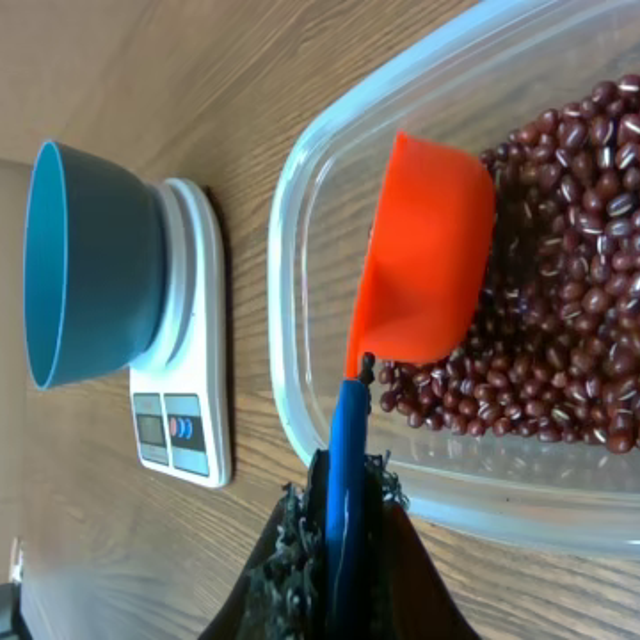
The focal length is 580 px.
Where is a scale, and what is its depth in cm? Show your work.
Location: (176, 374)
Endpoints: (173, 180), (182, 478)
Size in the image = √((182 - 173)² + (478 - 180)²) = 298 px
Real size ≈ 21.2 cm
Depth = focal length · real size / size in the image = 580 · 21.2 / 298 = 41.3 cm
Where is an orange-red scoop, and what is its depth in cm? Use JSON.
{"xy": [429, 246], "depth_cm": 14.8}
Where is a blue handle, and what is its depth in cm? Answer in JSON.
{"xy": [342, 441], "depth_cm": 8.7}
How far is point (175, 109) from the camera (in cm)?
49.2
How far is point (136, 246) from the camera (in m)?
0.35
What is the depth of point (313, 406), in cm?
19.1
